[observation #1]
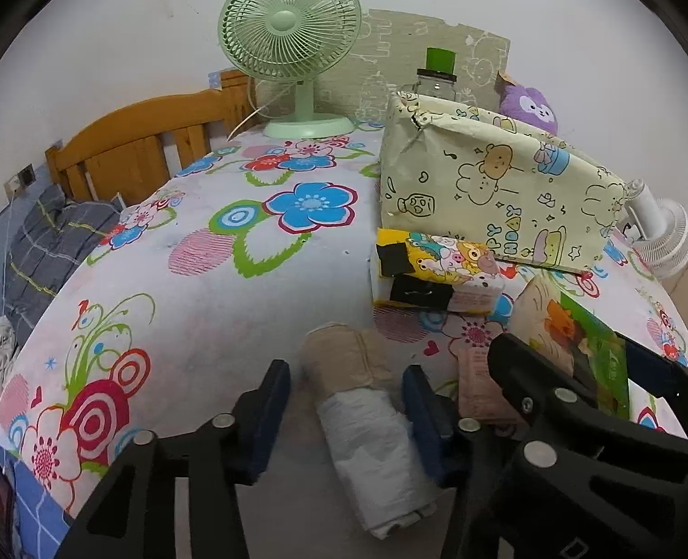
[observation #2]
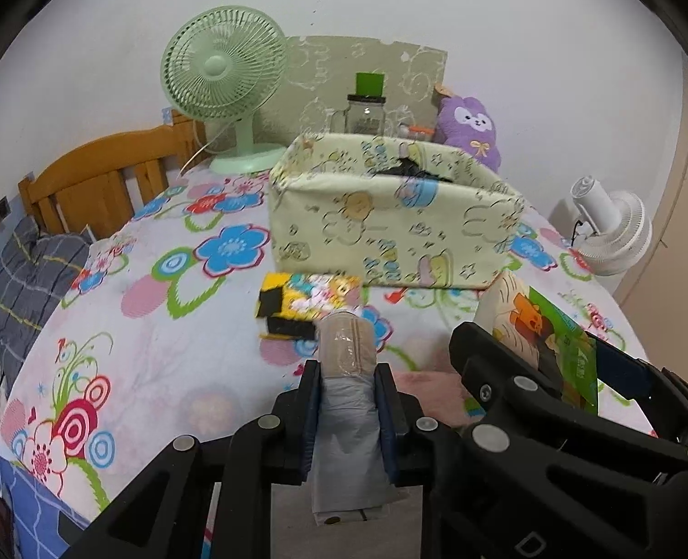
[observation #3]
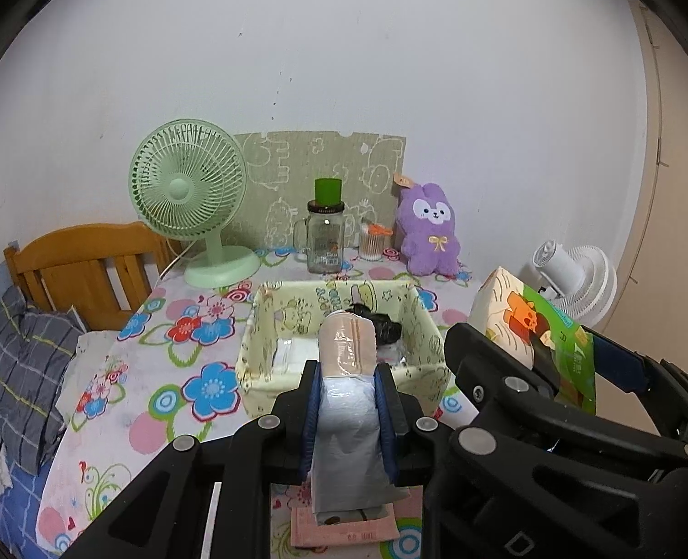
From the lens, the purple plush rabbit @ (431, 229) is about 56.7 centimetres away.
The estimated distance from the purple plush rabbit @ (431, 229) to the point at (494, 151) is 31.5 centimetres.
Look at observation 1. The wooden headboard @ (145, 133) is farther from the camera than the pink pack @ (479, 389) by 43.9 centimetres.
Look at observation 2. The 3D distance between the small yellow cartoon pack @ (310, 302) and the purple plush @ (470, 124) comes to 52.1 centimetres.
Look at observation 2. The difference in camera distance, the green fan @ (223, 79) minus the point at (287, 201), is 14.1 centimetres.
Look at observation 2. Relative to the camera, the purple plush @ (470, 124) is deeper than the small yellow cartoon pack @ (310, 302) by 28.1 centimetres.
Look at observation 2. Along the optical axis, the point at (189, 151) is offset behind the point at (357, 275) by 32.6 centimetres.
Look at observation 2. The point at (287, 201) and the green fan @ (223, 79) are 32.7 centimetres apart.
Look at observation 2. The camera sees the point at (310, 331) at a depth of 18.5 centimetres.
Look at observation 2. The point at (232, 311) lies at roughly 21.2 centimetres from the camera.
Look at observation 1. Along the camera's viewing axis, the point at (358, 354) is 11.4 centimetres out.
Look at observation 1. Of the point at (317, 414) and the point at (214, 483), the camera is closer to the point at (214, 483).
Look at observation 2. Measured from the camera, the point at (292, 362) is 18.1 centimetres away.
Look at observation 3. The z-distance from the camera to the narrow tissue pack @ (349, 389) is 9.9 centimetres.
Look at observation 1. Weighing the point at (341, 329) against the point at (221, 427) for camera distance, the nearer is the point at (221, 427).
